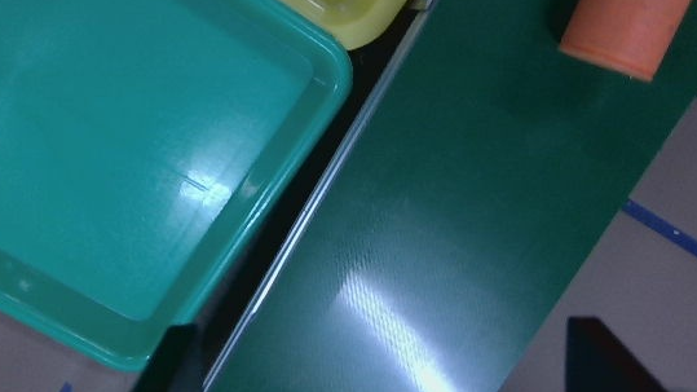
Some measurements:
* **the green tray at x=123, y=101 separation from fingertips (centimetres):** 26
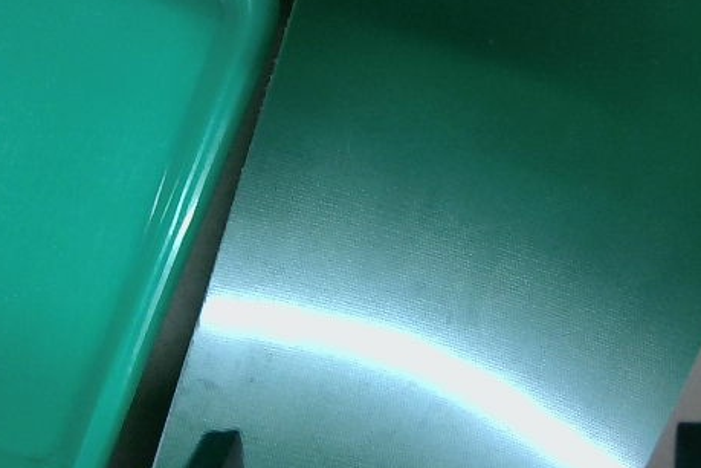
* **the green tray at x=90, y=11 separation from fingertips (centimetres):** 19
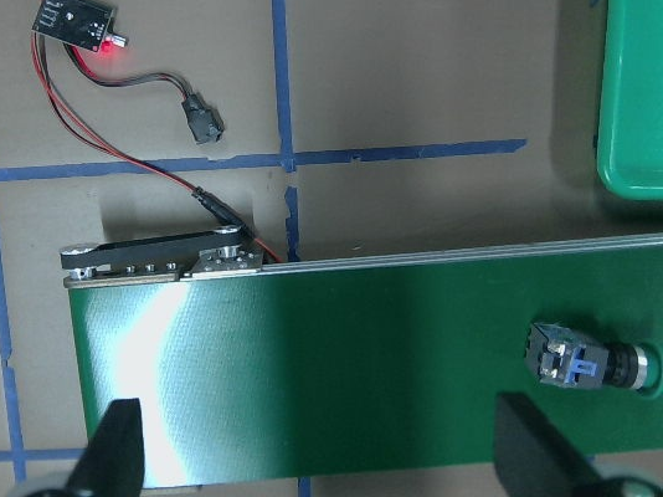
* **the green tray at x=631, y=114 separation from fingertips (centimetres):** 41
